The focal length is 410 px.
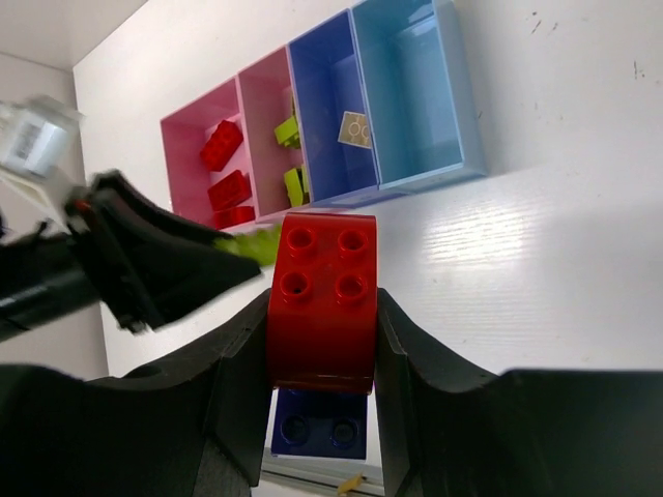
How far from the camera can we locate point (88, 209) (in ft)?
0.792

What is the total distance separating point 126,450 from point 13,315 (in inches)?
10.58

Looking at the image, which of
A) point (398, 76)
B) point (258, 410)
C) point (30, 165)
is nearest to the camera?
point (258, 410)

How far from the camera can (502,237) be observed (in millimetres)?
359

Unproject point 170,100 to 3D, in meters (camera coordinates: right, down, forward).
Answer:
(-0.263, -0.224, 0.624)

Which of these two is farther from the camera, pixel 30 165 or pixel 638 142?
pixel 638 142

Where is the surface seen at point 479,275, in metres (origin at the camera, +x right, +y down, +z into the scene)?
(0.127, 0.028, 0.373)

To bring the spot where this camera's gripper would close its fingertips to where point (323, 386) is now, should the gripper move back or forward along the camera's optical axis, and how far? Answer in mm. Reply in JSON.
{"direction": "back", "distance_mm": 27}

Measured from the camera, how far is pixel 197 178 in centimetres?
54.9

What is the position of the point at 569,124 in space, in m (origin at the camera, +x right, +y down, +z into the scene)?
(0.186, -0.098, 0.327)

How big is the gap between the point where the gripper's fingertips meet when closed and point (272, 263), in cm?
17.5

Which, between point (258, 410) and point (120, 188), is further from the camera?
point (120, 188)

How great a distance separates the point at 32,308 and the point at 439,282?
32.2 centimetres

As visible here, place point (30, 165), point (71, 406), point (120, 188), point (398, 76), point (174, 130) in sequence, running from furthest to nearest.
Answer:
point (174, 130) > point (398, 76) > point (120, 188) > point (30, 165) > point (71, 406)

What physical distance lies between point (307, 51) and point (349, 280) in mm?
358

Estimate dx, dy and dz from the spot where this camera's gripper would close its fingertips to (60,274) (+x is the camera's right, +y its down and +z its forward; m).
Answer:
(-0.171, 0.000, 0.105)

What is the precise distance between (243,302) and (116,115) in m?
0.440

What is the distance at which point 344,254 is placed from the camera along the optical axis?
0.125 m

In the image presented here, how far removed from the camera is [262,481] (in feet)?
1.756

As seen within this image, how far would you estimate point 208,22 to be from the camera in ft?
1.865

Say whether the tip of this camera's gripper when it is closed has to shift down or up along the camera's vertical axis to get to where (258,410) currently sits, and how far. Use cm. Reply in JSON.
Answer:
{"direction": "down", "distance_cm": 2.4}

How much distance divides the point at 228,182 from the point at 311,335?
0.438m

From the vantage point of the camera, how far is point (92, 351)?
2.523ft

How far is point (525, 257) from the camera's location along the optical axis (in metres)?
0.349

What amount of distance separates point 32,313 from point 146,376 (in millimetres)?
248

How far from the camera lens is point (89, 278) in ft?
0.830

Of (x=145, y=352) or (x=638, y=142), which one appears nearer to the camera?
(x=638, y=142)
